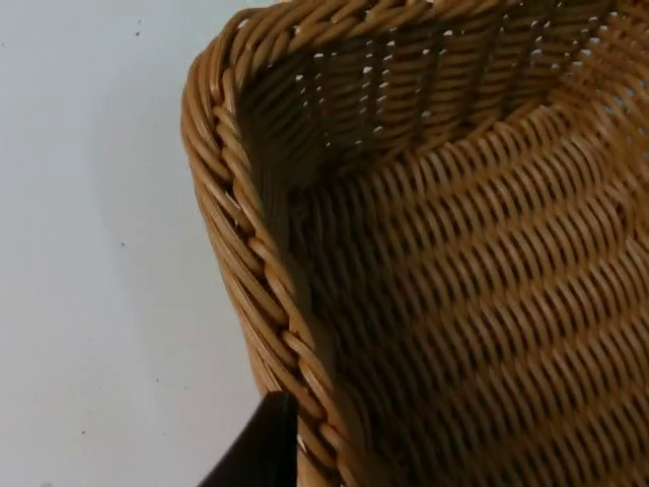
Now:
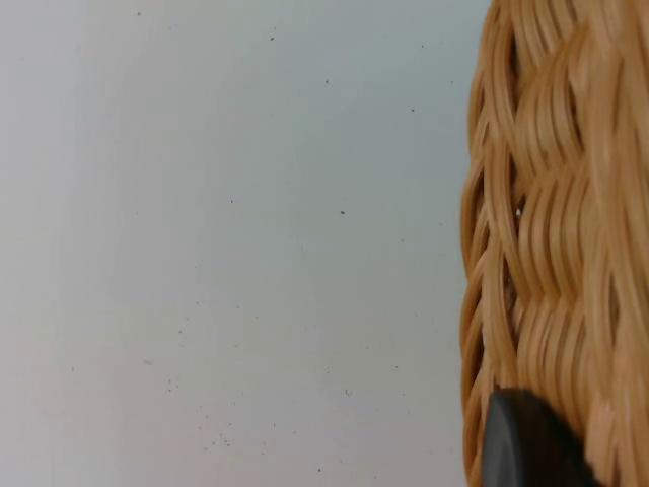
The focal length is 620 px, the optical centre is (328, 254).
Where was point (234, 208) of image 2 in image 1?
[129, 254]
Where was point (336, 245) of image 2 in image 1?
hidden
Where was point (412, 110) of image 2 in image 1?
hidden
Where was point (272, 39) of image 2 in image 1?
[138, 37]
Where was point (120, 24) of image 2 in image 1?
out of view
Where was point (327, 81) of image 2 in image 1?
hidden
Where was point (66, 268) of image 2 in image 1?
out of view
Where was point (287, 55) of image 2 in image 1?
[161, 52]
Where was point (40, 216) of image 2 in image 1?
out of view
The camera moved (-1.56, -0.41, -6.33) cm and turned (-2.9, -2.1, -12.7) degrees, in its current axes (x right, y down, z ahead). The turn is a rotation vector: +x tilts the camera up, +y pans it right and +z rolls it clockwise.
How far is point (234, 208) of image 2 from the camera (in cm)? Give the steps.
Match in image 1: (129, 254)
Lens distortion: small
With the camera's turn undone = (129, 254) rotated by (2.9, 2.1, 12.7) degrees = (161, 182)
Shift in x = 161 - 234 = -73 px
Pixels from centre = 161 - 328 = -167 px
Depth = (focal length · move right - pixels from centre · move ahead) / shift = (620 · (-1.56) - (-167) · (-6.33)) / (-73) = (-967.2 - 1057.11) / (-73) = -2024.31 / (-73) = 27.7 cm
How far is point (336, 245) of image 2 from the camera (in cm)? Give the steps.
Match in image 1: hidden, so can't triangulate
Depth by eye ≈ 28.5 cm
